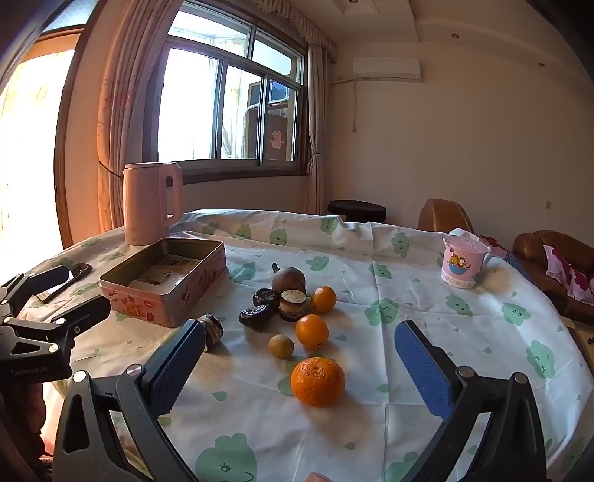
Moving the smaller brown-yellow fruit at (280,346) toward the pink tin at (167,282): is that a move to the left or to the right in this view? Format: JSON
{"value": "left"}

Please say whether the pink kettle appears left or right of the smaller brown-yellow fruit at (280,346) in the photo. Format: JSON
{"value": "left"}

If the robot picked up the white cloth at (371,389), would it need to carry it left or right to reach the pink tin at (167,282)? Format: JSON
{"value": "left"}

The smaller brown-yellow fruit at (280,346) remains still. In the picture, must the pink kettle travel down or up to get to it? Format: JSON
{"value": "down"}

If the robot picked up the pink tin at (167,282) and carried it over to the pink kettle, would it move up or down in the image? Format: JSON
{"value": "up"}

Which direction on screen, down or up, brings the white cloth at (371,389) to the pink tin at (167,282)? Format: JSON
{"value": "up"}

